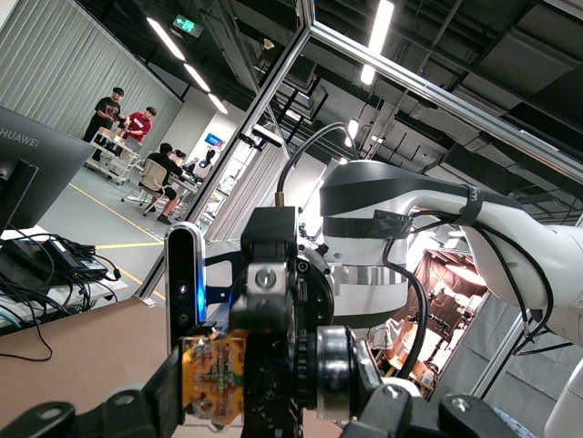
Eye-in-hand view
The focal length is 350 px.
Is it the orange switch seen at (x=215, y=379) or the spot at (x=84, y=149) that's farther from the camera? spot at (x=84, y=149)
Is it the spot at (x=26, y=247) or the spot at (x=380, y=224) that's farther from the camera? spot at (x=26, y=247)
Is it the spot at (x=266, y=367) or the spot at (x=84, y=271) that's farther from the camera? spot at (x=84, y=271)
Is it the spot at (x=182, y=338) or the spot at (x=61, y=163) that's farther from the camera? spot at (x=61, y=163)
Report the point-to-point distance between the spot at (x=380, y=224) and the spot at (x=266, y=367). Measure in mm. 287
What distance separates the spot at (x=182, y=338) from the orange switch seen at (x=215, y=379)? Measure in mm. 22
